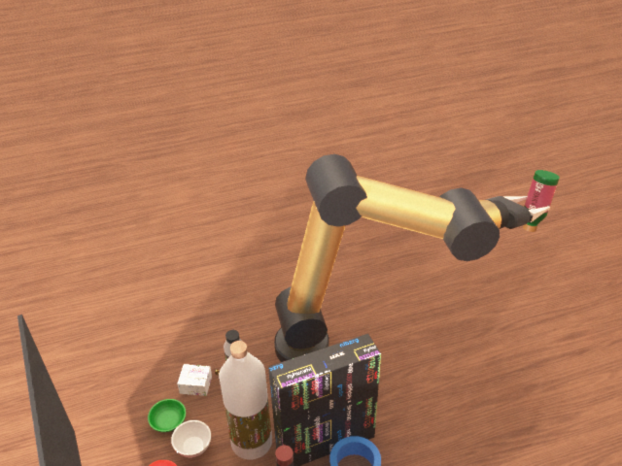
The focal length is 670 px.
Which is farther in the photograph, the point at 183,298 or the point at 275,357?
the point at 183,298

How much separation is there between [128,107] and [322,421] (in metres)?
1.622

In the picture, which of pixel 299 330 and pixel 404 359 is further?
pixel 404 359

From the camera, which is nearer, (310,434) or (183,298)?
(310,434)

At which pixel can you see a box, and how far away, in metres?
(194, 380), 1.498 metres

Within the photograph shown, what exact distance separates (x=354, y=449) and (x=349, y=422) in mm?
76

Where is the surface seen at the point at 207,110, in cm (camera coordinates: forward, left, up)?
(247.0, 38.4, 45.6)

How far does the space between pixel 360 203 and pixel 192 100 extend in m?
1.427

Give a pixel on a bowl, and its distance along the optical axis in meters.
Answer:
(166, 415), 1.469 meters

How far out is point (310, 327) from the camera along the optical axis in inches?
58.41

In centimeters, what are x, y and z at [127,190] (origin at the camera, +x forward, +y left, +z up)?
(210.3, 57.9, 13.4)

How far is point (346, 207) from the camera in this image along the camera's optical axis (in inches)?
50.51

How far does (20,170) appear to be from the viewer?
7.214 ft

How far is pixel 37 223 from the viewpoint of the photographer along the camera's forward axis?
1.987 m

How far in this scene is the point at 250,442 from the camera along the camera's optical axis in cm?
134.5

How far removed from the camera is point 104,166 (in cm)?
220.6

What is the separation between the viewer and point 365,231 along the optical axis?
6.336 feet

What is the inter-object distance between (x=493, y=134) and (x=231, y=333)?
1.282m

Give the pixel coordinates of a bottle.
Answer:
(246, 403)

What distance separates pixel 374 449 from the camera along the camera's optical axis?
134.7cm
